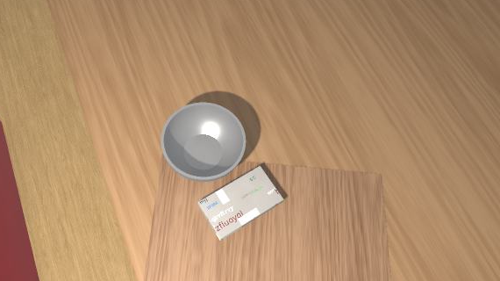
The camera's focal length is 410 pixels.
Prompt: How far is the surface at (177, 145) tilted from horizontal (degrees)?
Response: 41°

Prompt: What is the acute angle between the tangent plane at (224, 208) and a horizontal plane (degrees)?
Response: 0°

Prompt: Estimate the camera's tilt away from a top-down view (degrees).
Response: 26°

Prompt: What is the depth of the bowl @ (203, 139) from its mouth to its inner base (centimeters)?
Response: 4.0 cm

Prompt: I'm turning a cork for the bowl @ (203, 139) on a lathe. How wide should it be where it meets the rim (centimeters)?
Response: 10.2 cm

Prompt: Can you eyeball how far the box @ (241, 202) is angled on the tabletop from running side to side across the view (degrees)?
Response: 34°

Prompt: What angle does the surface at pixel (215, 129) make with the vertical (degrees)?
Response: 49°

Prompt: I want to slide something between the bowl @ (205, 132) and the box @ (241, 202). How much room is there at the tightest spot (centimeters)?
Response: 1.5 cm

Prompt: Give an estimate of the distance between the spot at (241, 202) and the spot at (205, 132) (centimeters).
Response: 11.3 cm

